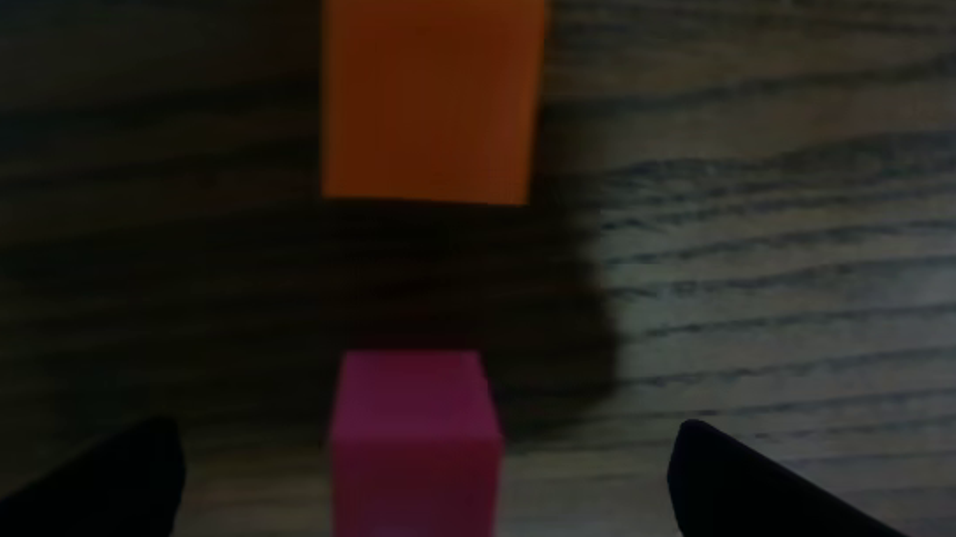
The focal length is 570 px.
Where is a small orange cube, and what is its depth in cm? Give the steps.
Position in the image: (433, 43)
Endpoints: (323, 85), (538, 95)
Span in the image = √((538 - 323)² + (95 - 85)²) = 215 px
Real span ≈ 2.5 cm
Distance = focal length · real span / span in the image = 570 · 2.5 / 215 = 6.6 cm
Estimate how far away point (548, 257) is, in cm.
10.3
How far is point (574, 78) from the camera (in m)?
0.094
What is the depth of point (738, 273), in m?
0.105
